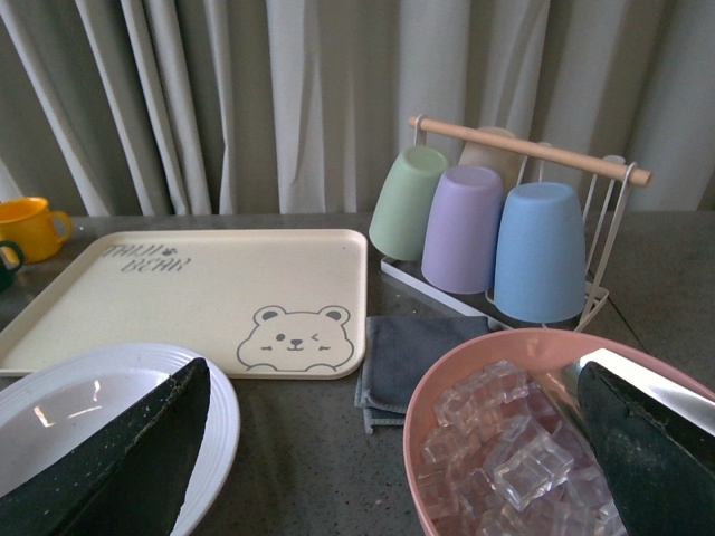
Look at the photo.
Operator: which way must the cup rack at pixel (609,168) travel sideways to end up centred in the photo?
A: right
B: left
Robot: B
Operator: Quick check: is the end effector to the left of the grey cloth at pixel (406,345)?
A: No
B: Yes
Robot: B
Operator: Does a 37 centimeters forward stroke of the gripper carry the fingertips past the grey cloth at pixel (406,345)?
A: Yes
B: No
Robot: A
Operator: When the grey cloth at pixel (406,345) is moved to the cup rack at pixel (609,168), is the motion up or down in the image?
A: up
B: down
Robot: A
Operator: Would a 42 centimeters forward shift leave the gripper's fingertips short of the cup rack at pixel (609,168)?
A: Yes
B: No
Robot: B
